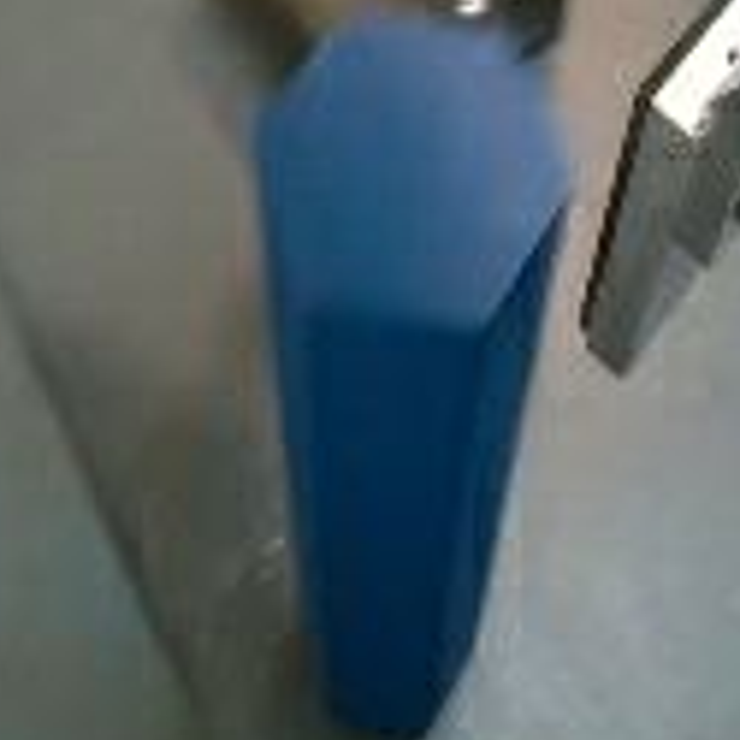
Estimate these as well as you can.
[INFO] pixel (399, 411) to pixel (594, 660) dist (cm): 14.5
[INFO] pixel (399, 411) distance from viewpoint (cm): 14.6
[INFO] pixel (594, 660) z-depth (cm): 26.6
